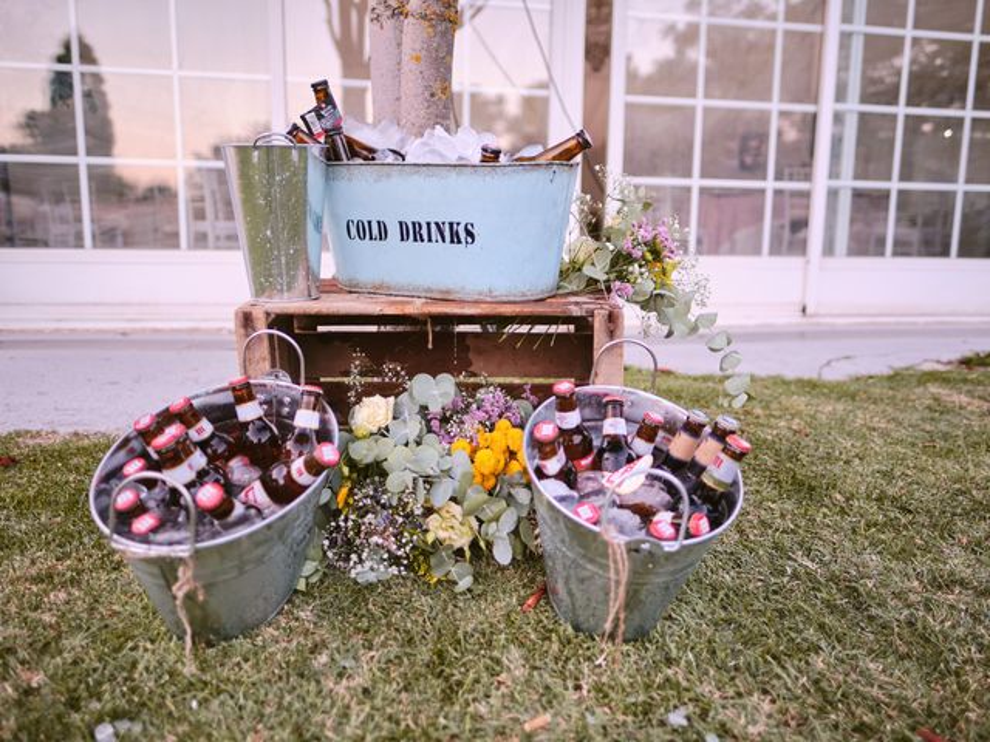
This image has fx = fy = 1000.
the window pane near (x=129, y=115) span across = 0.26 m
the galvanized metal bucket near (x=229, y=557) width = 0.26 m
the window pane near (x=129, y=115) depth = 2.69 m
